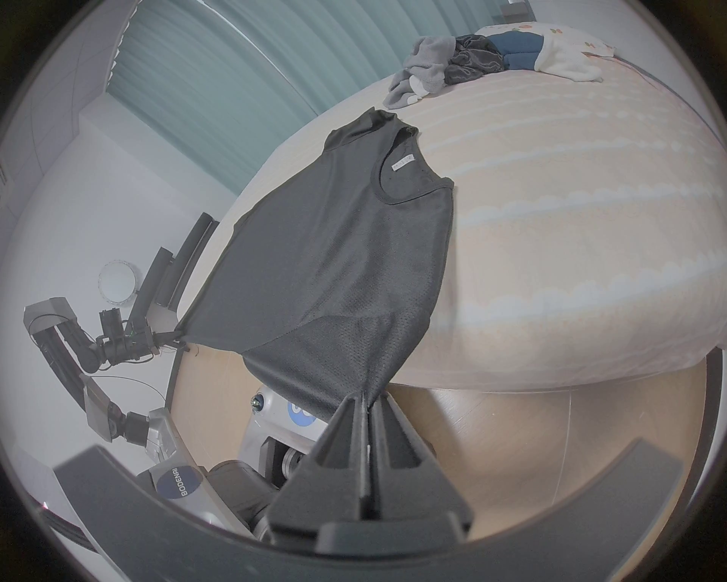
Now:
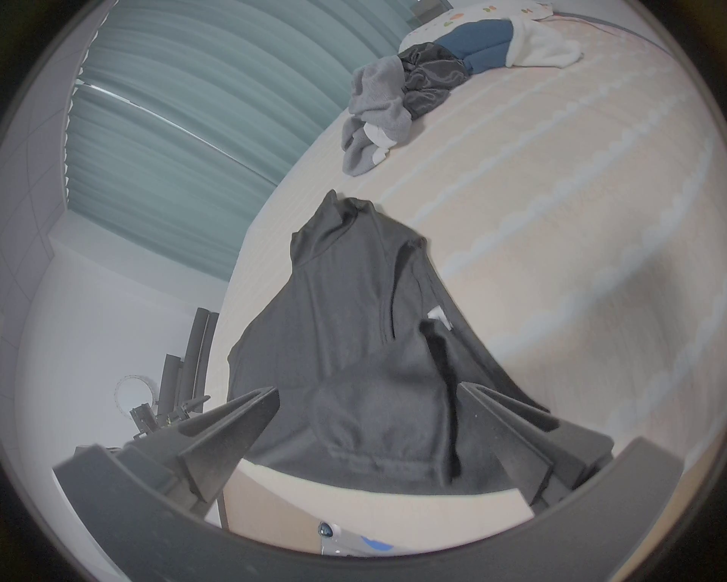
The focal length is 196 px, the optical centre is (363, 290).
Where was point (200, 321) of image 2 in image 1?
[201, 226]
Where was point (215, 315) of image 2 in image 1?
[217, 221]
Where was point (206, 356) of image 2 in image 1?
[197, 259]
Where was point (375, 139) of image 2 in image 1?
[415, 88]
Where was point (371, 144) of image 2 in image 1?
[411, 92]
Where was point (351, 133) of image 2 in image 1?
[399, 80]
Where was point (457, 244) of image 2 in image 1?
[437, 138]
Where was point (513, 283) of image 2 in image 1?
[459, 151]
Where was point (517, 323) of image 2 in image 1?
[455, 164]
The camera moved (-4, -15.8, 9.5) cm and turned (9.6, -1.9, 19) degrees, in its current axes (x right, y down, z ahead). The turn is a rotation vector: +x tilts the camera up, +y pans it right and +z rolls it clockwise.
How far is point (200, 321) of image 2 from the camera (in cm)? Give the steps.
In image 1: (201, 226)
Lens distortion: too large to triangulate
Depth by eye ≈ 187.5 cm
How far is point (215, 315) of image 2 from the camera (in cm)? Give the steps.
In image 1: (217, 221)
Lens distortion: too large to triangulate
Depth by eye ≈ 201.1 cm
